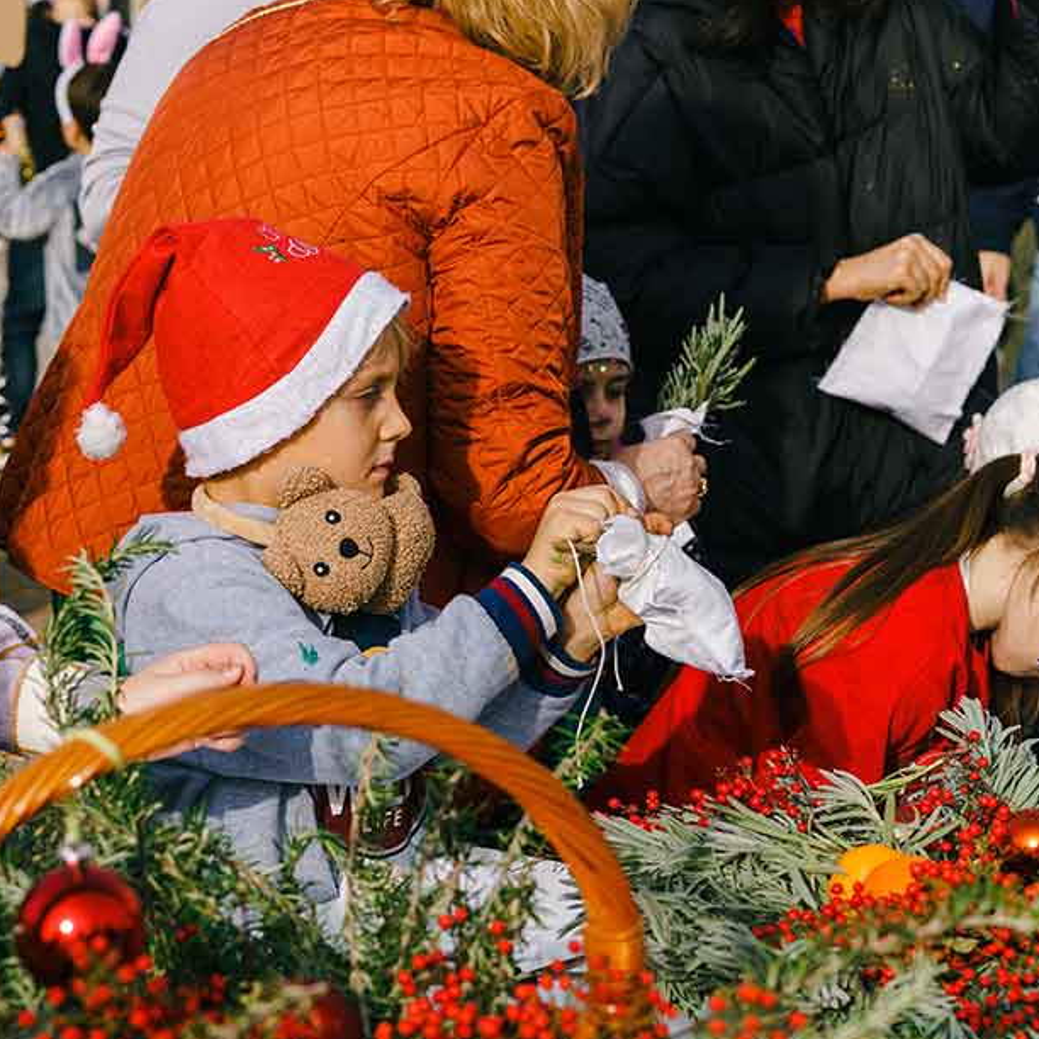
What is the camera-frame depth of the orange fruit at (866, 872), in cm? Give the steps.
Edge pixels: (831, 875), (914, 869)
Actual size across the view ~ 7.2 cm
Size in pixels = sqrt((914 - 831)**2 + (875 - 869)**2) = 83 px
Focal length ~ 2120 px
Distance = focal length * actual size / size in pixels = 2120 * 7.2 / 83 = 183.9 cm
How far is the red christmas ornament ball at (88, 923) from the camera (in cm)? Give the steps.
Edge pixels: (16, 923), (144, 923)
Actual size across the view ~ 7.8 cm
Size in pixels = 144 - 16 = 128 px
Distance = focal length * actual size / size in pixels = 2120 * 7.8 / 128 = 129.2 cm
